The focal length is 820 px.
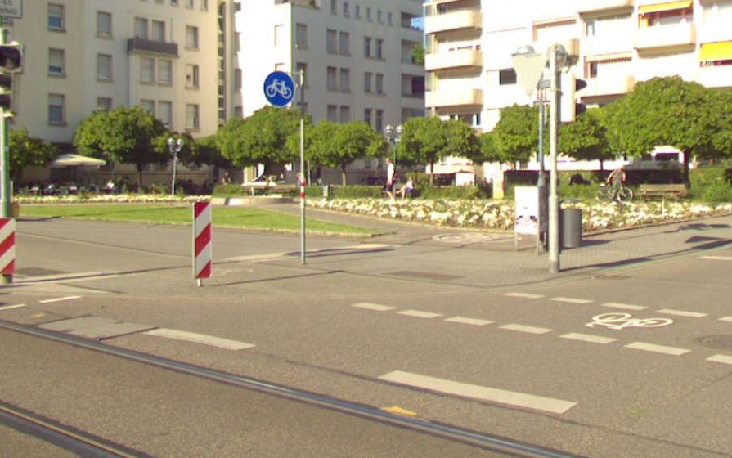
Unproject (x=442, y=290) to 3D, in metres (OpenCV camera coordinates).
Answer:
(1.03, 0.79, 10.96)

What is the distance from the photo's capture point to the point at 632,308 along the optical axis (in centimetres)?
919

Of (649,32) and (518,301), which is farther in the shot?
(649,32)

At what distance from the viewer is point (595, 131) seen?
3810cm

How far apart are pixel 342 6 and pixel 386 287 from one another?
64.0m

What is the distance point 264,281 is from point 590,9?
4590 cm

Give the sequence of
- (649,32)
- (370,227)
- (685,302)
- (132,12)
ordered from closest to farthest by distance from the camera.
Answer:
(685,302) < (370,227) < (649,32) < (132,12)

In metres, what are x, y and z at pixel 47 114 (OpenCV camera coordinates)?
(-23.44, -8.22, 60.36)

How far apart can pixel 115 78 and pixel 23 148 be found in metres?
13.7

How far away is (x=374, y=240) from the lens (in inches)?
751

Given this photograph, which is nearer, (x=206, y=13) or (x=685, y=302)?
(x=685, y=302)

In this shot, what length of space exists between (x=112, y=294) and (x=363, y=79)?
6517cm

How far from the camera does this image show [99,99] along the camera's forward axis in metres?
62.9

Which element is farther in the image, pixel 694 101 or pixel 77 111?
pixel 77 111

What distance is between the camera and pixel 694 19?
4902 centimetres

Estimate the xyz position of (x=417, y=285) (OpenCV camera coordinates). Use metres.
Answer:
(0.72, 0.76, 11.45)

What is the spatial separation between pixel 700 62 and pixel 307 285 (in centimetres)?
4334

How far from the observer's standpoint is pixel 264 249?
17705 millimetres

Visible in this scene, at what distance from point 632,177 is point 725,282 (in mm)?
38918

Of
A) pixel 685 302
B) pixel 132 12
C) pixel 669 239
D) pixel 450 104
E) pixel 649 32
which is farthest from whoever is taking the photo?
pixel 132 12

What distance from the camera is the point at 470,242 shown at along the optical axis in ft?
58.8

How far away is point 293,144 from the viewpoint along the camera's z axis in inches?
1919

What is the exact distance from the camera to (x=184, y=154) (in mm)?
58447
